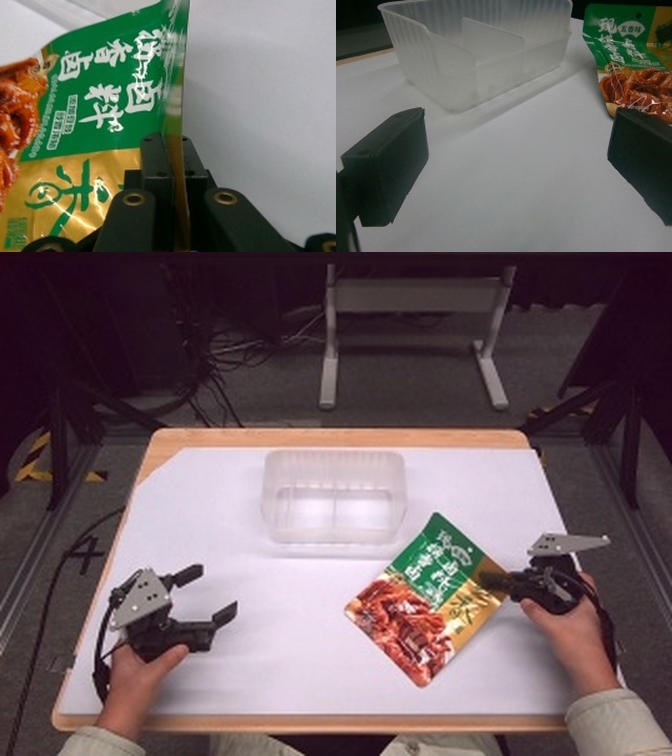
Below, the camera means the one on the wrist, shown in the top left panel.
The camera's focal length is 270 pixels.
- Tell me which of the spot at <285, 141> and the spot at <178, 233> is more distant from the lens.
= spot at <285, 141>
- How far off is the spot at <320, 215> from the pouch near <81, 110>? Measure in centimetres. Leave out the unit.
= 13.5
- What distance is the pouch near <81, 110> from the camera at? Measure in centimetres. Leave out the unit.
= 15.6
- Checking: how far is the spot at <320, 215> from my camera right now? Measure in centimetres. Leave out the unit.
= 13.5
